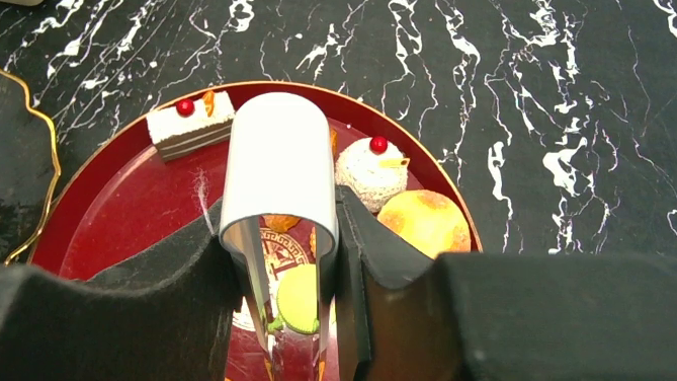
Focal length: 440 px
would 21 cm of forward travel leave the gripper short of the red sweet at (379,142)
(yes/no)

no

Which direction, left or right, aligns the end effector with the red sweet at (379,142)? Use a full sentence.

The side of the gripper that the red sweet at (379,142) is on is the right.

